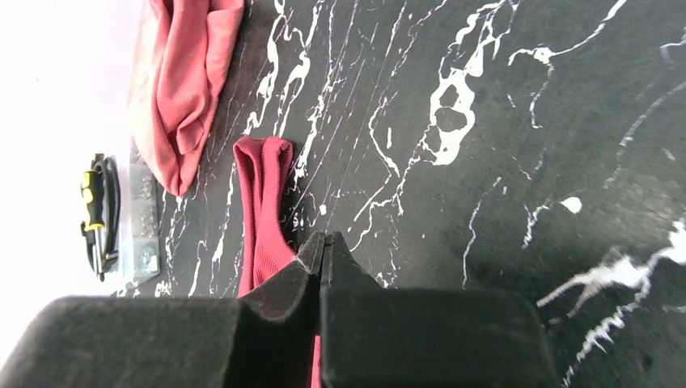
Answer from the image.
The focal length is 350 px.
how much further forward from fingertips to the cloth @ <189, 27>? 22.7 cm.
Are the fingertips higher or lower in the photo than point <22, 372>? Higher.
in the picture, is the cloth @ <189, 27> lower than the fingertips No.
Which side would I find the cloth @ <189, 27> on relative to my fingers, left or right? Left.
